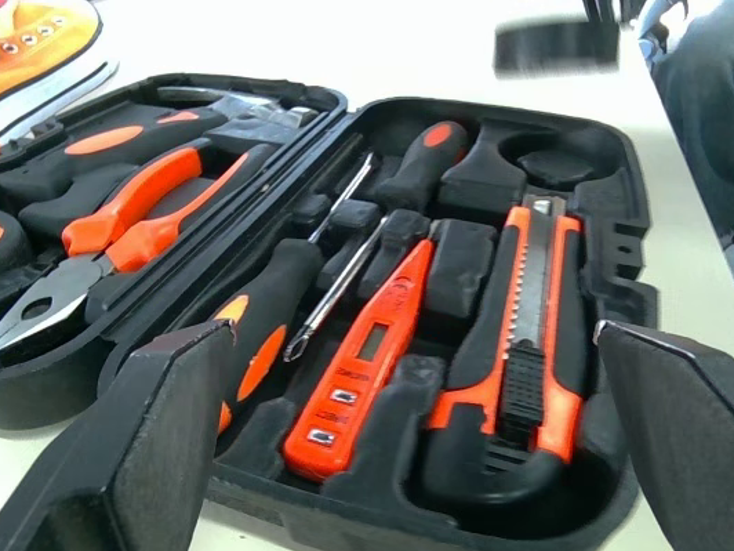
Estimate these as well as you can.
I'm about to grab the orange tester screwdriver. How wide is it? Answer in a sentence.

The real-world width of the orange tester screwdriver is close to 1.8 cm.

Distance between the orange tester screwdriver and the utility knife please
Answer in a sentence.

The straight-line distance between the orange tester screwdriver and the utility knife is 4.9 cm.

